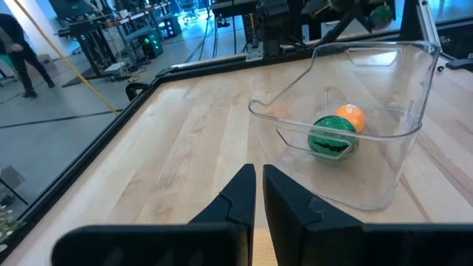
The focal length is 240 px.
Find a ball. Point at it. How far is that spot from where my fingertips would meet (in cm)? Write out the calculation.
Where the fingertips would meet: at (260, 177), depth ≈ 11.0 cm
Ball: at (350, 111), depth ≈ 36.4 cm
Ahead = object depth − fingertip depth = 36.4 − 11.0 = 25.4 cm
Right of the fingertips ≈ 16.1 cm
Down from the fingertips ≈ -5.5 cm
Straight-line distance = √(ahead² + right² + down²) = √(25.4² + 16.1² + (-5.5)²) = 30.6 cm
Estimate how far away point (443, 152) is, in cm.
30.4
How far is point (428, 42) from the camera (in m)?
0.525
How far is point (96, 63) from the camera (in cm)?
367.0
